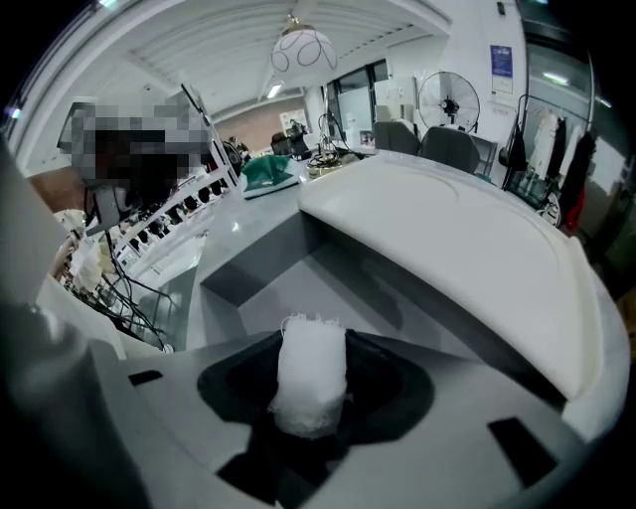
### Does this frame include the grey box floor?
Yep.

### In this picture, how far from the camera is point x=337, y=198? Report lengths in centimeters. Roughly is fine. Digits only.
12

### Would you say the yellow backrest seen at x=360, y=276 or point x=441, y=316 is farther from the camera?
Not in the image.

